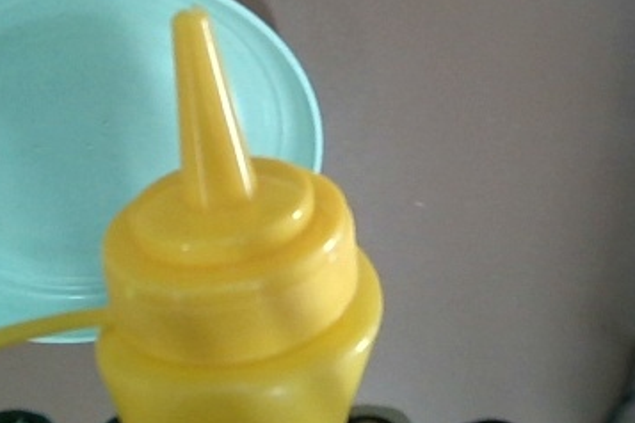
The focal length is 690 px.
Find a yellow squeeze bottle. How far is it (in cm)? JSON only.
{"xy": [244, 290], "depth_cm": 8.9}
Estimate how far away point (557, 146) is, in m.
0.418
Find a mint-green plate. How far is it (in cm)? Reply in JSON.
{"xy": [4, 118], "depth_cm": 28.9}
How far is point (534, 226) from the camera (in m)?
0.454
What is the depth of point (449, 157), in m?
0.394
